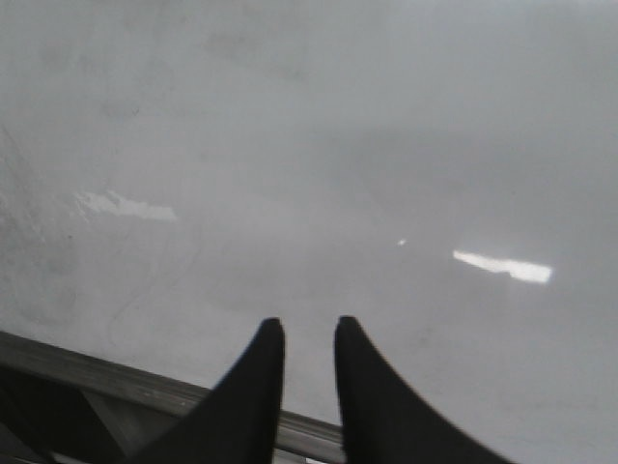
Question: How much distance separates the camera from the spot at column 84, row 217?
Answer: 29.7 cm

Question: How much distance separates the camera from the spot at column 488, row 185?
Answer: 24.1 cm

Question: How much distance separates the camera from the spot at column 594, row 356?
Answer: 23.0 cm

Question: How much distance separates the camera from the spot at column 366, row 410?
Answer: 7.9 cm

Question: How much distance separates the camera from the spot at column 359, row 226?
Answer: 25.6 cm

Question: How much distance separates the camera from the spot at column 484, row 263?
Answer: 24.1 cm

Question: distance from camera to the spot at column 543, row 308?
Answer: 23.5 cm

